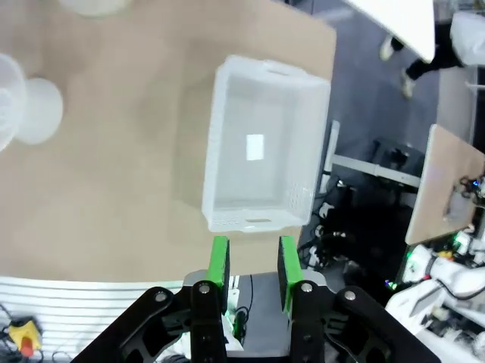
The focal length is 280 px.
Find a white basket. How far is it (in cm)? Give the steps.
Position in the image: (268, 117)
Edges: (252, 231), (275, 62)
Apparent size = sqrt((275 - 252)^2 + (231 - 62)^2) = 171 px
True size: about 29.7 cm
Depth = focal length * true size / apparent size = 280 * 29.7 / 171 = 48.6 cm
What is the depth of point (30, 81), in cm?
29.6
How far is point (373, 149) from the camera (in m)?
2.01
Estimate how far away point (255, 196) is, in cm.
55.3
